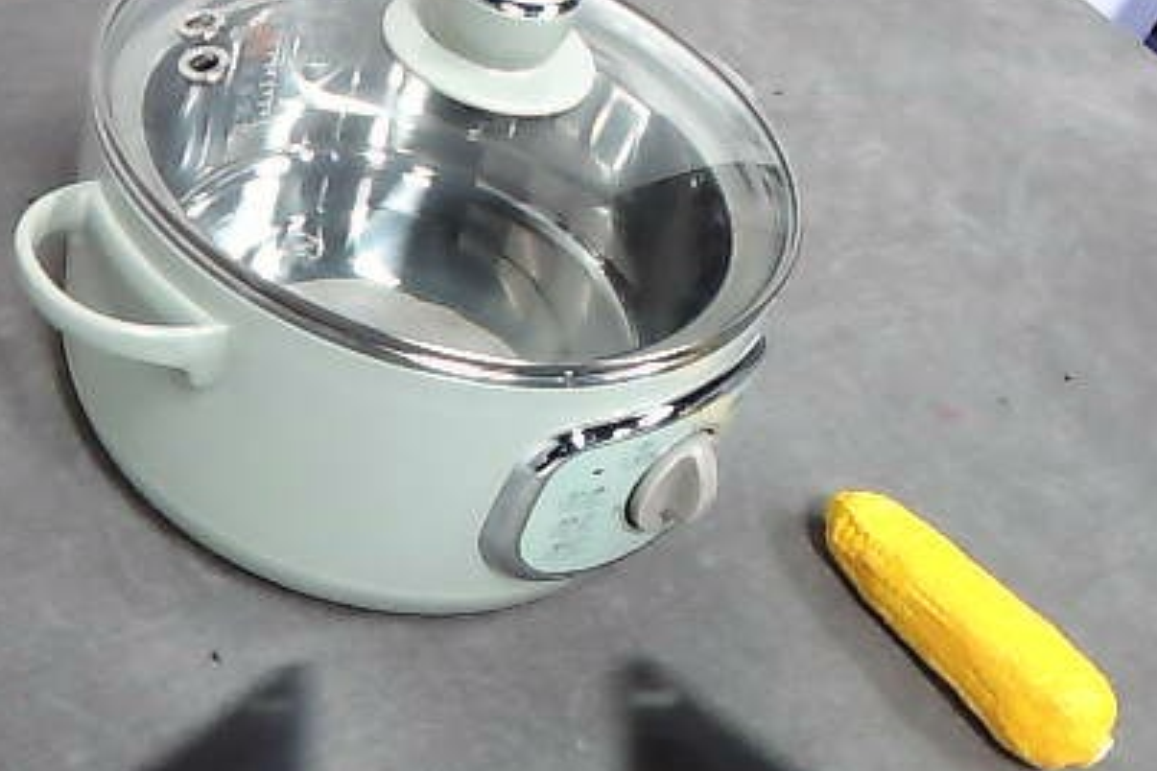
The corn near [968, 631] less wide than 8 centimeters? True or false? True
Need depth of the pot near [355, 470] from the camera. 38.8 centimeters
If I'm looking through this camera, how far away is the corn near [968, 631]? 48.3 centimeters
